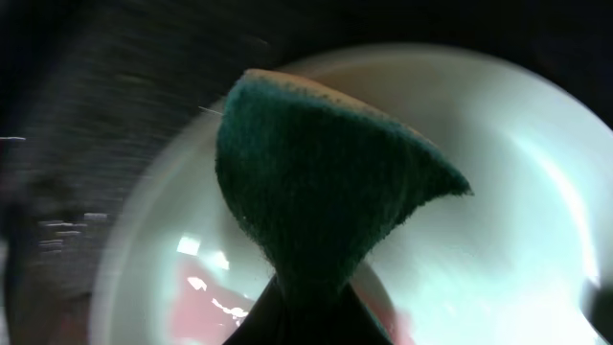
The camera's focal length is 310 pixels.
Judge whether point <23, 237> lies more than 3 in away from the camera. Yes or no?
Yes
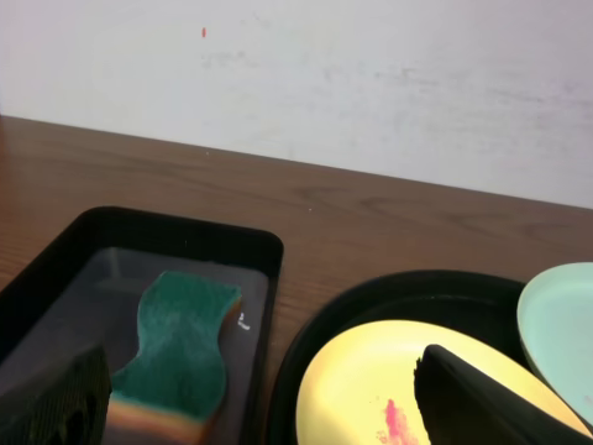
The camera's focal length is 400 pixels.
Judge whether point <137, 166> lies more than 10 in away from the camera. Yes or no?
Yes
